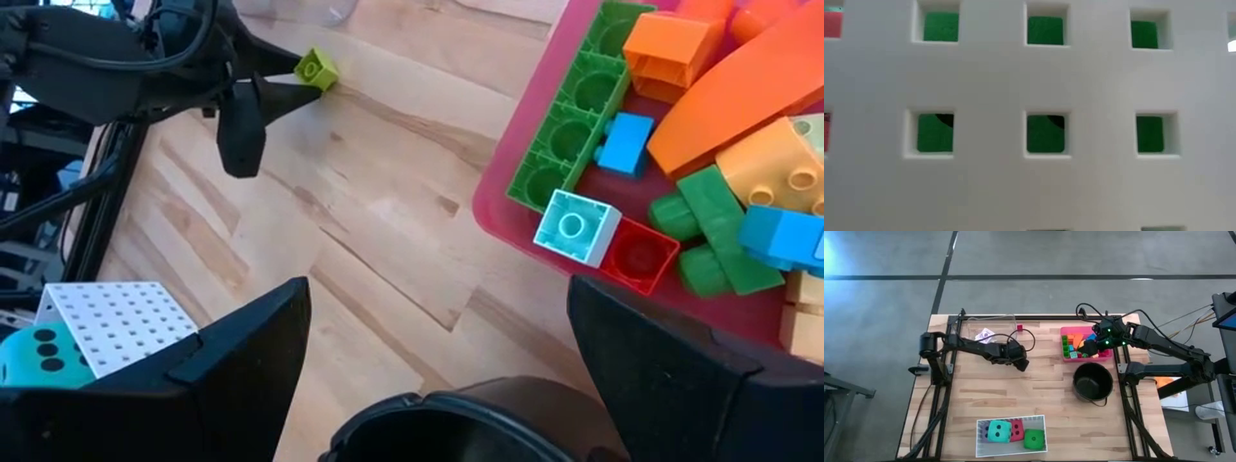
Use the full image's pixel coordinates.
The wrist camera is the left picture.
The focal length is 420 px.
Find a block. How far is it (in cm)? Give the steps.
Position in the image: (316, 68)
Edge pixels: (303, 57), (331, 85)
Span in the image = sqrt((331 - 303)^2 + (85 - 57)^2) = 40 px
Real span ≈ 3.8 cm
Distance from the camera = focal length * real span / span in the image = 420 * 3.8 / 40 = 39.9 cm
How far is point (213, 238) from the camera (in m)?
0.502
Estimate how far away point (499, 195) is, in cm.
30.3
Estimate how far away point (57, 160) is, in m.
1.540
